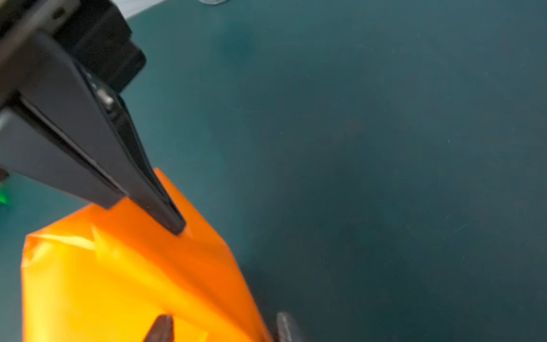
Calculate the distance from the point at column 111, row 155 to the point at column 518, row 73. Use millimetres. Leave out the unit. 370
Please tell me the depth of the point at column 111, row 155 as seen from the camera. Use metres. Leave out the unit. 0.111
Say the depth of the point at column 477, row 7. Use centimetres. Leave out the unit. 39.2
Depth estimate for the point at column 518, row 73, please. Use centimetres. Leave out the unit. 33.5
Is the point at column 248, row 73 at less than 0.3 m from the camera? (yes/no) No.
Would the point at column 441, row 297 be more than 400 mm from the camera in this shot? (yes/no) No.
